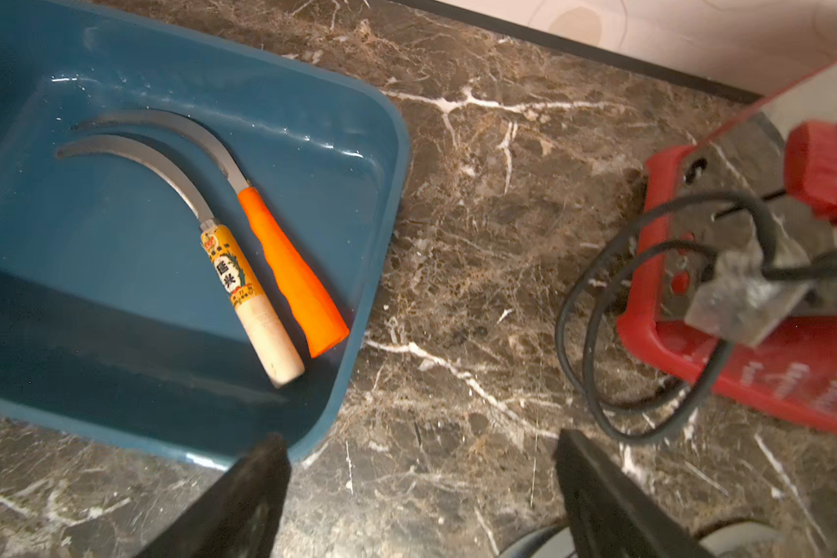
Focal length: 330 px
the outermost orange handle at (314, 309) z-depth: 0.249 meters
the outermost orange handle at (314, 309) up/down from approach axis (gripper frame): Down: 0.053 meters
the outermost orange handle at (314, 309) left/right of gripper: Left
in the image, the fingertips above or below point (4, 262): Below
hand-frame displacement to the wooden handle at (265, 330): Left: 0.116 meters, down: 0.061 meters, forward: 0.131 meters
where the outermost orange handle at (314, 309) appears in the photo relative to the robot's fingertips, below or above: Above
